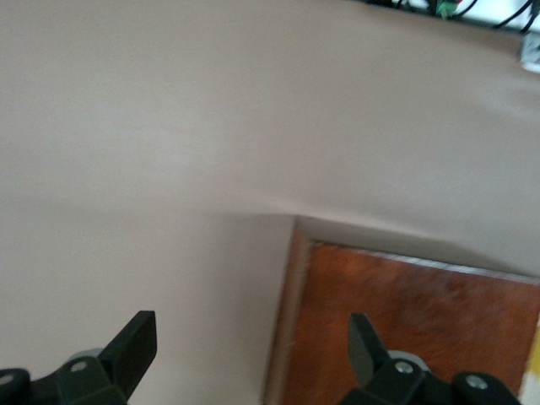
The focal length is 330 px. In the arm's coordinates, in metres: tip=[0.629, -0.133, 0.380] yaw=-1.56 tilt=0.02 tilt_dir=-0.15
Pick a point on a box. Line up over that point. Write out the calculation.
Box: pixel (413, 330)
Spot straight below the gripper: (266, 228)
Error right in the image ~ 0.160 m
Error up in the image ~ -0.086 m
Image right, in the arm's axes = (cos(yaw), sin(yaw)) = (cos(-1.56), sin(-1.56)) = (0.011, -1.000)
Image up, in the arm's axes = (-sin(yaw), cos(yaw)) = (1.000, 0.011)
Move = error right * image right + error up * image up = 0.160 * (0.011, -1.000) + (-0.086) * (1.000, 0.011) = (-0.084, -0.161) m
New position = tip + move = (0.629, -0.133) + (-0.084, -0.161) = (0.545, -0.294) m
Length of the move = sqrt((-0.084)**2 + (-0.161)**2) = 0.182 m
Lined up already (within 0.02 m)? 0.182 >= 0.02, so no
